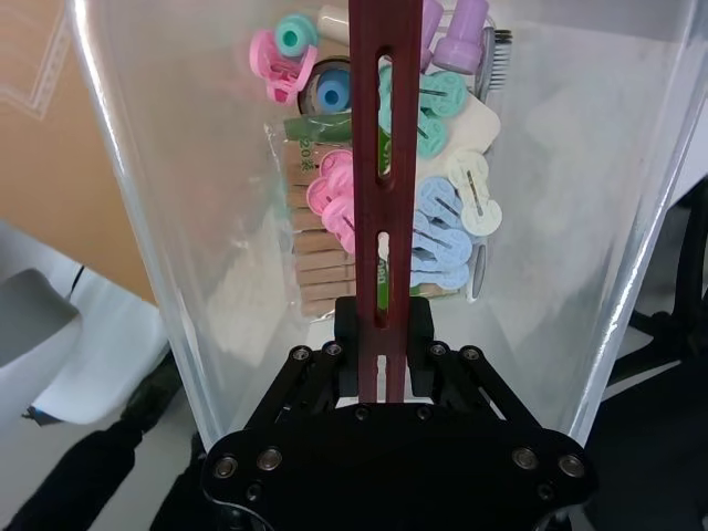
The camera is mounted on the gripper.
Is distance camera to pixel <111, 215> smaller than 0.2 m? (yes/no) no
Find the depth of pixel <349, 459>. In m, please. 0.109
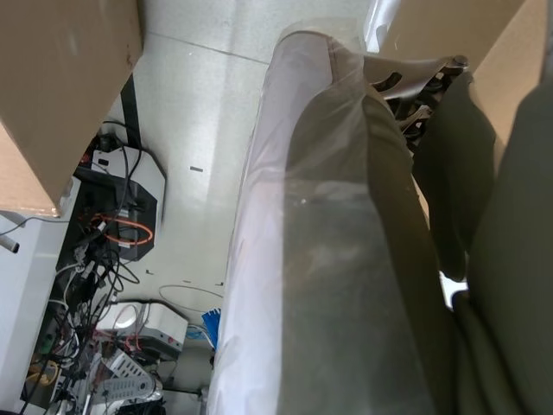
Is distance camera to pixel <320, 17> smaller than 1 m? (yes/no) yes
Find the depth of pixel <255, 93>. In m, please. 0.813
